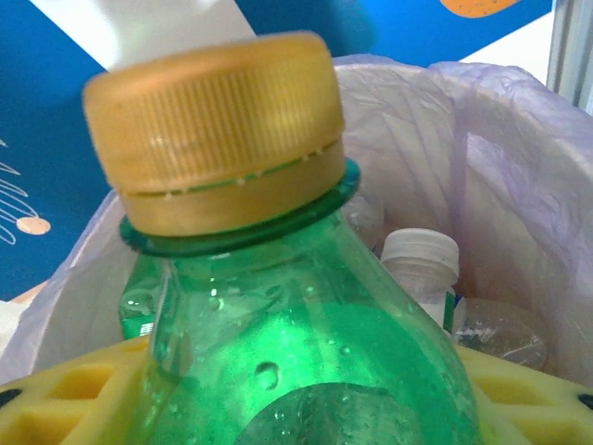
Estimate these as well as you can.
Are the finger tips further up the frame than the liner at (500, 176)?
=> No.
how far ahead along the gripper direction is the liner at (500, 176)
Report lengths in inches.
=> 3.4 inches.
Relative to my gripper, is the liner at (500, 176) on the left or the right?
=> Right.
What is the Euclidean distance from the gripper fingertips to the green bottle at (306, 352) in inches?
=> 1.5 inches.
